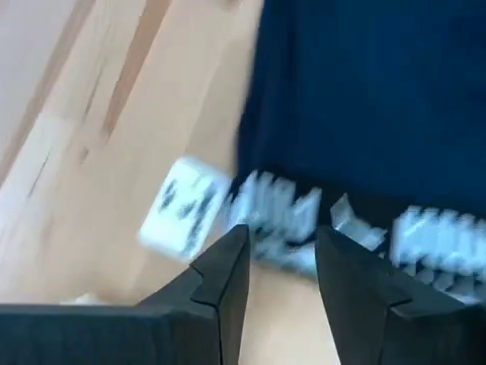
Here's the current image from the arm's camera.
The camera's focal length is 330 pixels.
<question>Roughly how long would you say the little white tag is? Give it in m.</question>
<answer>roughly 0.057 meters</answer>
<question>How broad is the little white tag? Give it in m.</question>
<answer>roughly 0.036 meters</answer>
<question>Estimate the camera's range to the navy cloth. Give it in m.</question>
<answer>roughly 0.218 meters</answer>
<question>Estimate how far from the lens the little white tag is. Give it in m.</question>
<answer>roughly 0.194 meters</answer>
